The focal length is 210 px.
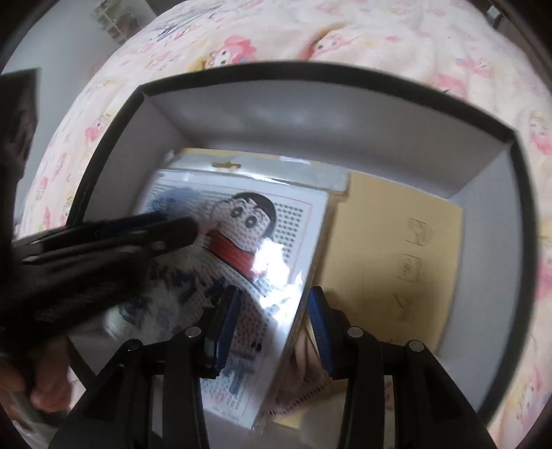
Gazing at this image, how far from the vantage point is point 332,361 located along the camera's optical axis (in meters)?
0.065

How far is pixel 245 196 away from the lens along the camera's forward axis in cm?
14.6

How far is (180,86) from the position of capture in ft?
0.437

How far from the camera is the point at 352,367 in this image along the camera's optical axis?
61mm

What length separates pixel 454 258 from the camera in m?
0.112

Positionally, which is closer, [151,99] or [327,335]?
[327,335]

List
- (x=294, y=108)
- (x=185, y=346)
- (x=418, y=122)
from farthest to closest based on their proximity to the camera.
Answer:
1. (x=294, y=108)
2. (x=418, y=122)
3. (x=185, y=346)

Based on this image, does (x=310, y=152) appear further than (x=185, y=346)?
Yes

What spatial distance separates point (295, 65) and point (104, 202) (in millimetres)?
198

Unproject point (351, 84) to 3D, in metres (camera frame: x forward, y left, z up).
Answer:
(0.102, -0.048, 0.094)

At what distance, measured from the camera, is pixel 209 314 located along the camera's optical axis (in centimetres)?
9.0

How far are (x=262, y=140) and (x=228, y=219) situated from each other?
0.324 feet

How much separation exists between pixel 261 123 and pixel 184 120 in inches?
3.37

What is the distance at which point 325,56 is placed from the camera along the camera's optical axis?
0.635 ft

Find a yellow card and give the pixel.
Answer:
(397, 249)

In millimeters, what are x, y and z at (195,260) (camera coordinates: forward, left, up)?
(141, 55, -17)

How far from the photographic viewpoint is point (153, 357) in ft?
0.203

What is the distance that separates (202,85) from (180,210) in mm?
104
